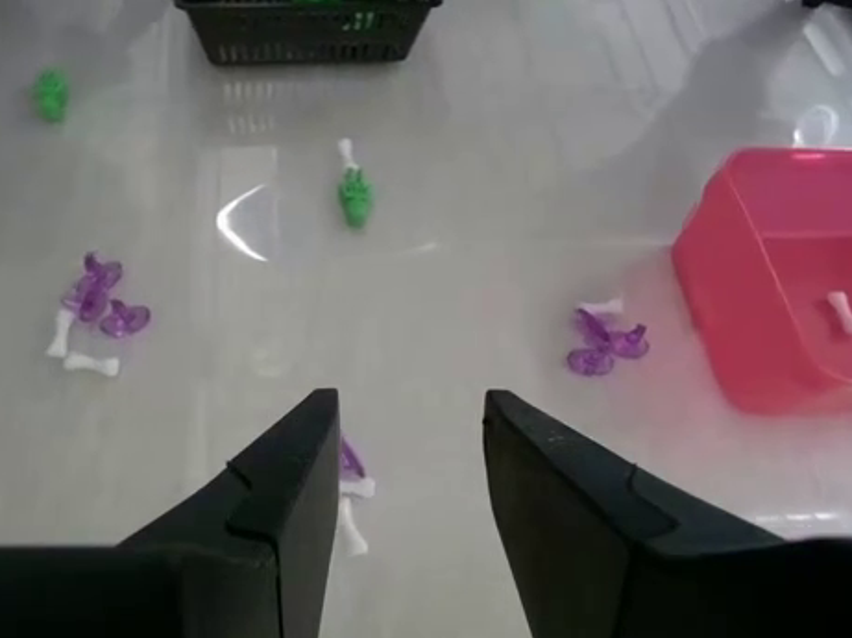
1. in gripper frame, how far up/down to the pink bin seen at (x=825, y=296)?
0.051 m down
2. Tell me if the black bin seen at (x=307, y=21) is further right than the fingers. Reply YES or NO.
NO
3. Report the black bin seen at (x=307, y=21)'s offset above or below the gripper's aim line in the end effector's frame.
0.097 m up
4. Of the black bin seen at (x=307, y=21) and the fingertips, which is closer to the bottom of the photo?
The fingertips
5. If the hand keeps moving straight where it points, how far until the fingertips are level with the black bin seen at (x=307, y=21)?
Around 0.301 m
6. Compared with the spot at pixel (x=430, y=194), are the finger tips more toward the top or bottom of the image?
Bottom
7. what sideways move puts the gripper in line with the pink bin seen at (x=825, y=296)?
0.250 m right
